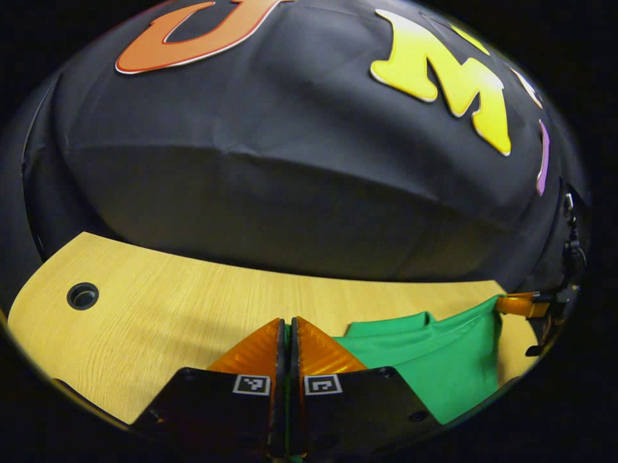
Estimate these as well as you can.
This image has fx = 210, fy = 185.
**Question:** Along the camera's optical axis, how much farther is pixel (429, 155) than the wooden table at (170, 302)?
A. 3.0cm
B. 5.2cm
C. 8.8cm
**Answer:** B.

**Question:** Along the camera's optical axis, how much farther is pixel (307, 218) than pixel (216, 169)?
A. 4.3cm
B. 1.5cm
C. 2.5cm
D. 7.4cm
**Answer:** A.

**Question:** What is the true 3D distance from the green shirt at (434, 356) to the wooden table at (170, 302)?
A. 15.8cm
B. 32.0cm
**Answer:** B.

**Question:** In this picture, how far from the camera is pixel (345, 366)?
A. 4.3cm
B. 7.7cm
C. 13.9cm
**Answer:** B.

